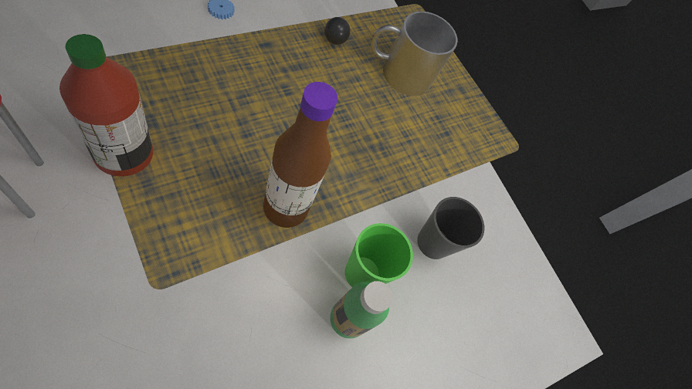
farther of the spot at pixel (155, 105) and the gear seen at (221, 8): gear seen at (221, 8)
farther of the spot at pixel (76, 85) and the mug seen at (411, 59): mug seen at (411, 59)
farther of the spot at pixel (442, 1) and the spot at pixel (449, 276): spot at pixel (442, 1)
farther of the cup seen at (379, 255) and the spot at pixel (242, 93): spot at pixel (242, 93)
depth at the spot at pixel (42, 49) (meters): 0.589
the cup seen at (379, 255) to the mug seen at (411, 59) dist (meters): 0.305
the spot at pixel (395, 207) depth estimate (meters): 0.617
